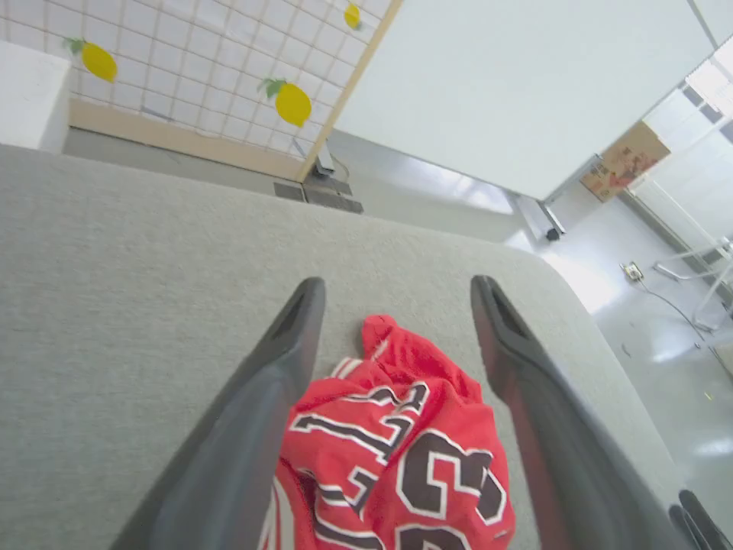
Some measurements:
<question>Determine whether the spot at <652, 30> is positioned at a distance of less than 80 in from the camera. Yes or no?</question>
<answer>Yes</answer>
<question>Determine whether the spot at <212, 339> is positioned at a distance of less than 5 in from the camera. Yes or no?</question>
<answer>No</answer>
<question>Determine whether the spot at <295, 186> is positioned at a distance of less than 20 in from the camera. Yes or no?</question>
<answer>No</answer>
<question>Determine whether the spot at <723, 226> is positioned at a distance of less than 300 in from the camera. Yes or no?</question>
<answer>Yes</answer>
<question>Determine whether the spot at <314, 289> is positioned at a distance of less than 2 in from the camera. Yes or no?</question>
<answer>No</answer>
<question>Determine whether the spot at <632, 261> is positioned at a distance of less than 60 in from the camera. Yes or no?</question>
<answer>No</answer>
